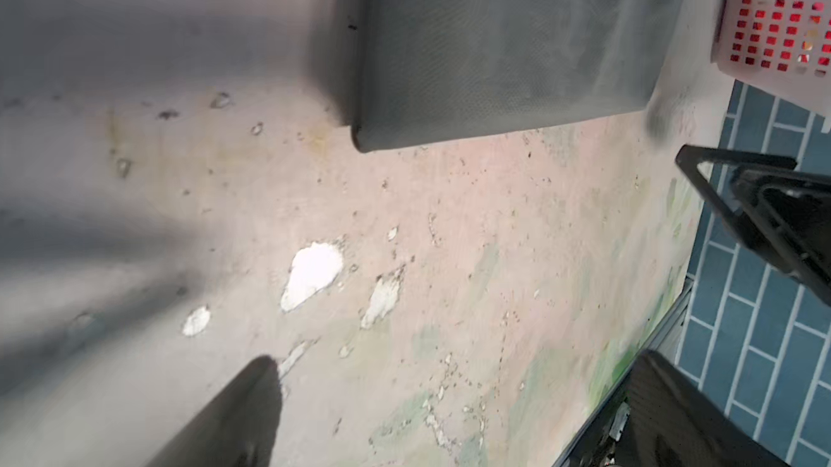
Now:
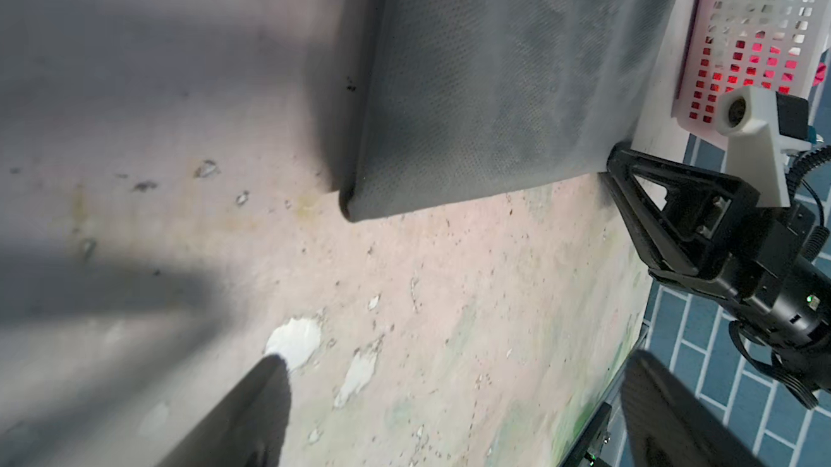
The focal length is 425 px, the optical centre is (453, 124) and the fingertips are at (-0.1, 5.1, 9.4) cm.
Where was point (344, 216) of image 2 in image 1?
[356, 149]
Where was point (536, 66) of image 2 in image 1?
[543, 0]
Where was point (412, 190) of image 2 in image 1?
[419, 122]
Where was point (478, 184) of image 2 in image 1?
[488, 119]
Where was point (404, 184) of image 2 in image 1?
[408, 116]
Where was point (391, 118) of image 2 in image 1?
[388, 53]
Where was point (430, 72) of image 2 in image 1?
[425, 6]
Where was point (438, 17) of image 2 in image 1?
out of view
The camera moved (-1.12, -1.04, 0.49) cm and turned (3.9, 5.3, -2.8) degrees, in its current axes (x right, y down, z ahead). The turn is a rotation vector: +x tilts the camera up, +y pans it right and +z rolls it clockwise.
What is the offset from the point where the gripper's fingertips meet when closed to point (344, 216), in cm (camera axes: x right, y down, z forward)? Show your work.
Match in image 1: (356, 149)
Lens distortion: small, but non-square pixels can throw off triangulation
Depth ≈ 12.4 cm
Right of the camera ≈ -3.2 cm
Down from the camera ≈ 2.5 cm
Offset = (right, down, depth) - fingertips = (-3.2, 2.5, 12.4) - (-0.1, 5.1, 9.4) = (-3.1, -2.6, 3.0) cm
Between the fingers? no
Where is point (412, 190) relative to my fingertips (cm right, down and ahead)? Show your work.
Match in image 1: (419, 122)
Lens distortion: small, but non-square pixels can throw off triangulation
Depth ≈ 12.4 cm
Right of the camera = (x - centre x) · depth / focal length = (412 - 453) · 12.4 / 425 = -1.2 cm
Down from the camera = (y - centre y) · depth / focal length = (190 - 124) · 12.4 / 425 = 1.9 cm
Offset = (right, down, depth) - fingertips = (-1.2, 1.9, 12.4) - (-0.1, 5.1, 9.4) = (-1.1, -3.2, 3.0) cm
Between the fingers? no
